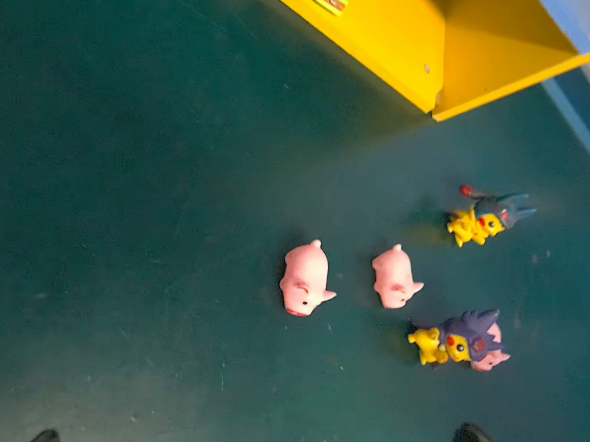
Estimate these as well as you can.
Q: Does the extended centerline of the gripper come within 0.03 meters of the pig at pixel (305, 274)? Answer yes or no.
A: no
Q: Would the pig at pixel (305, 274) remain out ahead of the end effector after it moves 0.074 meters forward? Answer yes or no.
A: yes
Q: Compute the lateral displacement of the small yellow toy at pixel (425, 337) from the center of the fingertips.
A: 0.144 meters right, more or less.
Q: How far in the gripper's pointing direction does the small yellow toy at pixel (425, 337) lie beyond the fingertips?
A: 0.192 meters.
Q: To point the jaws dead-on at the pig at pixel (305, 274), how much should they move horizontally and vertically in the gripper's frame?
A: Move the gripper 0.032 meters right and 0.065 meters down.
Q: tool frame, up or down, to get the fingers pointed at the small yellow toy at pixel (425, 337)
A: It's down.
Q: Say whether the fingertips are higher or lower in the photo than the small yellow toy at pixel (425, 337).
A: The fingertips are lower in the photo.
